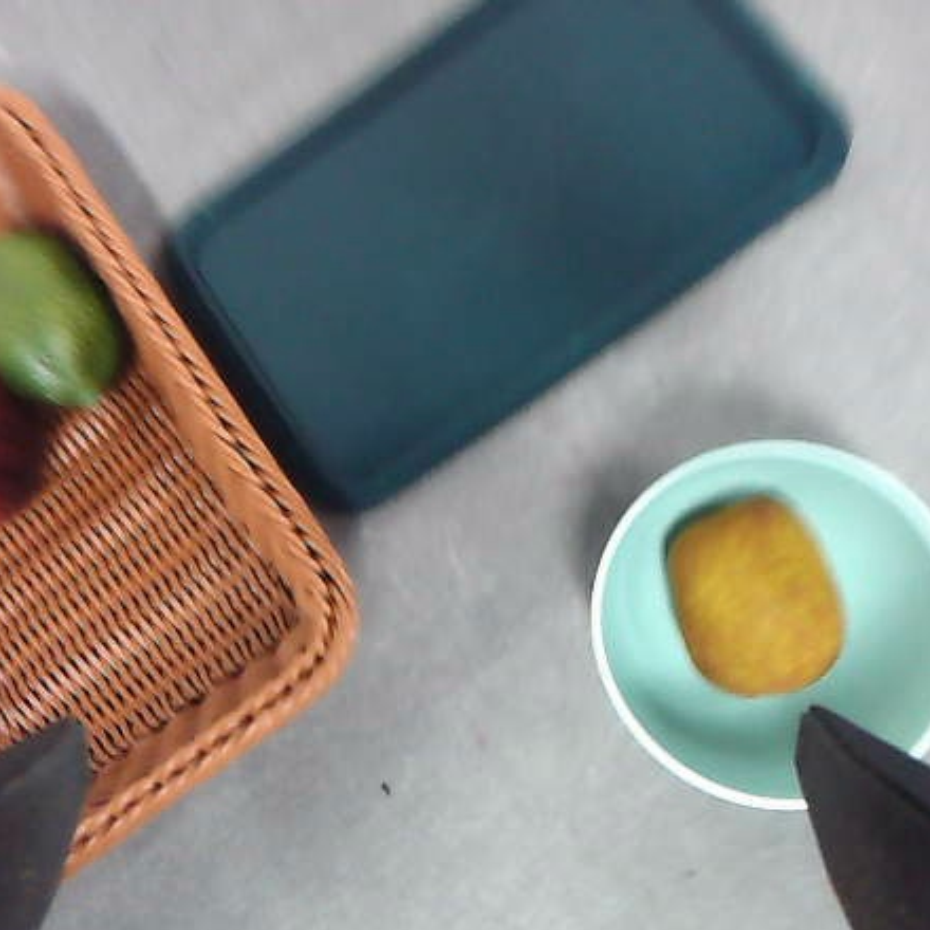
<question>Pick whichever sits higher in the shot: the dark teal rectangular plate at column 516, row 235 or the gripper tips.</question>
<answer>The dark teal rectangular plate at column 516, row 235.</answer>
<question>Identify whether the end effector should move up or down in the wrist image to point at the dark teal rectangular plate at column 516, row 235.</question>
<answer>Up.</answer>
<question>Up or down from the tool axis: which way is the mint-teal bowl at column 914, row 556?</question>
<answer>Down.</answer>
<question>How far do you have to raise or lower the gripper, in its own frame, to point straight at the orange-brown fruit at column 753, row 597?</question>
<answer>Down: 7.4cm.</answer>
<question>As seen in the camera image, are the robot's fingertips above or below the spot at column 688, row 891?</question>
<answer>Above.</answer>
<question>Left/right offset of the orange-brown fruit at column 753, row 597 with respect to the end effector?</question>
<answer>Right: 10.5cm.</answer>
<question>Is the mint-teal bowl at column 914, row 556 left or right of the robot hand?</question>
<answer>Right.</answer>
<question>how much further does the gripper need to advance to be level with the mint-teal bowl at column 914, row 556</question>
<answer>20.6cm.</answer>
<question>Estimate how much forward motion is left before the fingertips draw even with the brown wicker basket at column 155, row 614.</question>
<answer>26.3cm.</answer>
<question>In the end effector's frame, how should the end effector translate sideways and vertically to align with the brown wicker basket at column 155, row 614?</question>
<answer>Left: 12.6cm, then down: 11.5cm.</answer>
